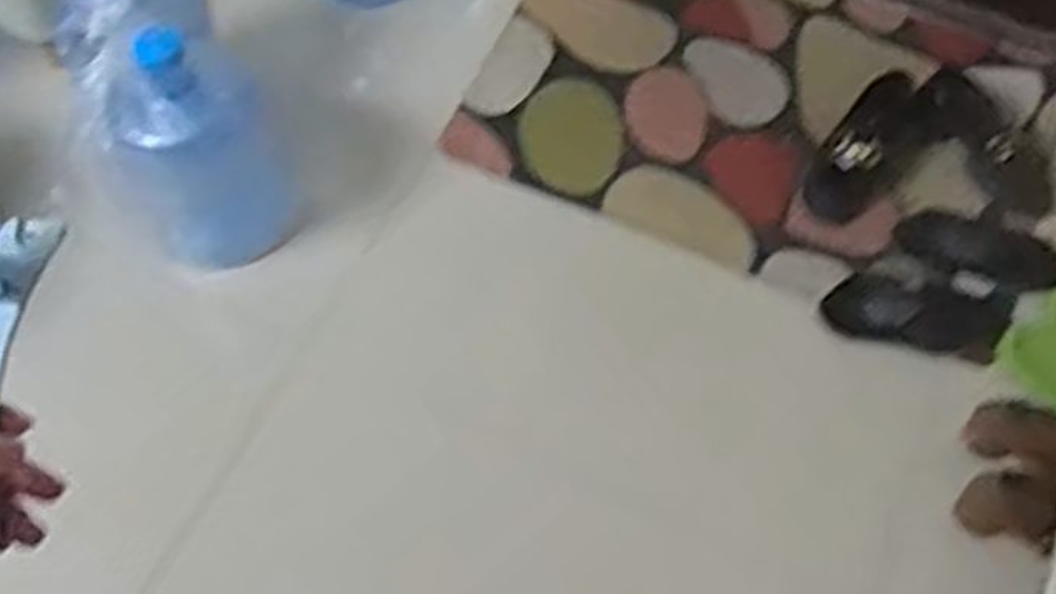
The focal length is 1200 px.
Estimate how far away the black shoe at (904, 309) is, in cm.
159.4
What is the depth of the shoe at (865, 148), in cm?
172.5
